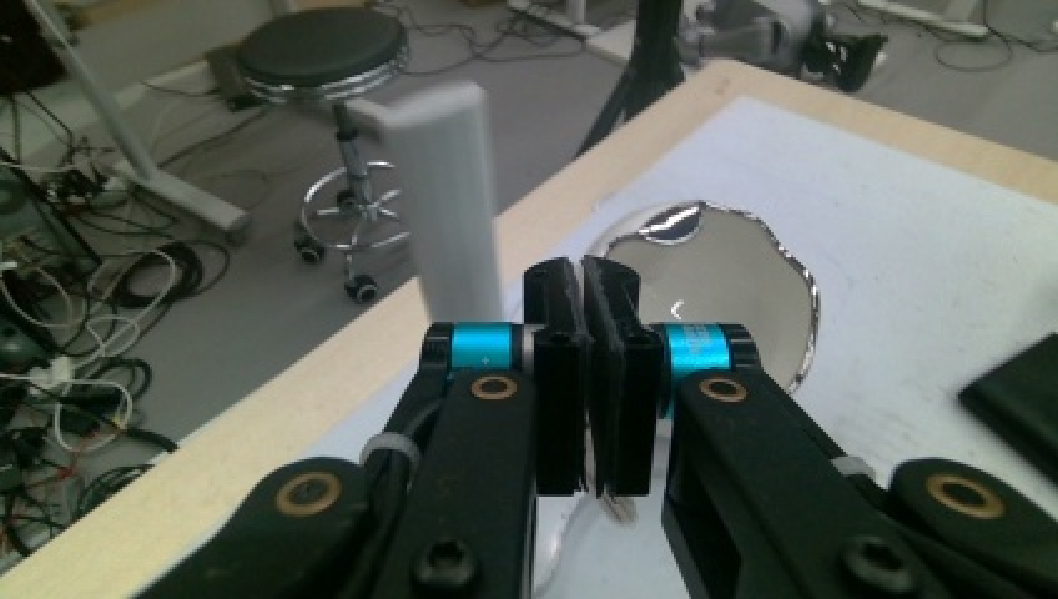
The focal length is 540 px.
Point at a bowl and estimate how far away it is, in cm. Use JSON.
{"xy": [717, 293], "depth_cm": 33.1}
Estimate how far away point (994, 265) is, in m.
0.43
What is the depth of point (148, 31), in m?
1.39
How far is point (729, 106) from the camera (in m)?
0.59
